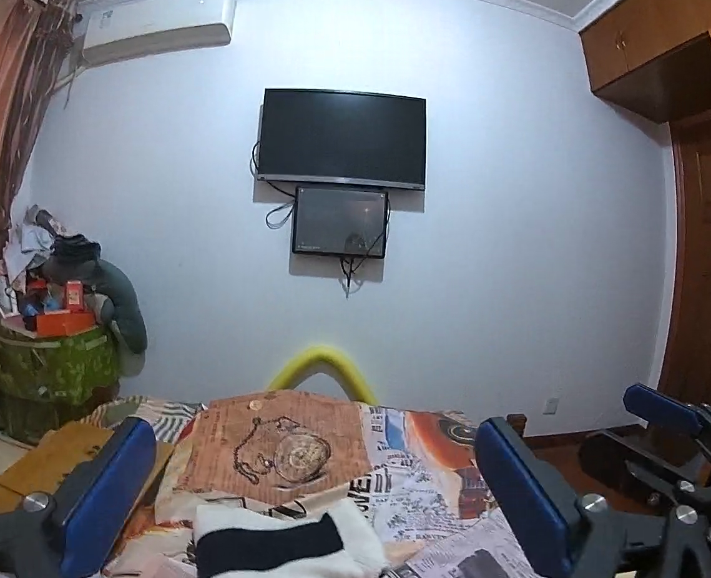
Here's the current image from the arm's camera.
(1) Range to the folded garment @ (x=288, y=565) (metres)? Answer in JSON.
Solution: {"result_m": 0.35}
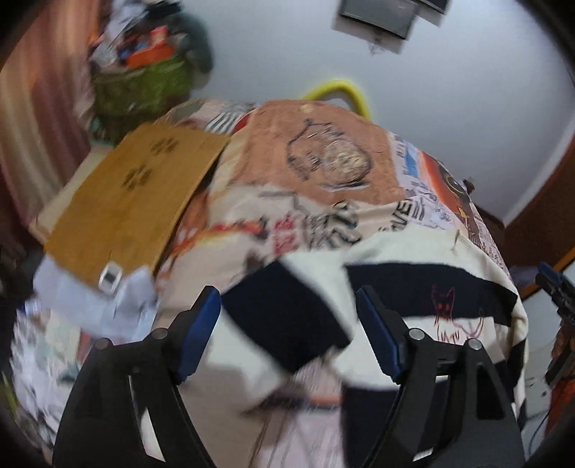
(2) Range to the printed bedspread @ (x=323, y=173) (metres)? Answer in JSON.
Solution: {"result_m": 0.52}
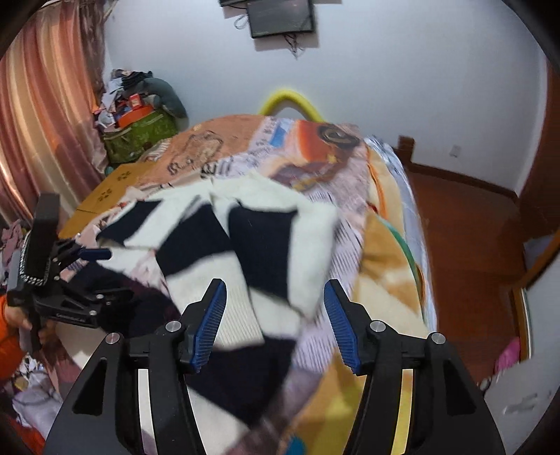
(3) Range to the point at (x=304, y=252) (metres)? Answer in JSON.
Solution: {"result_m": 0.24}
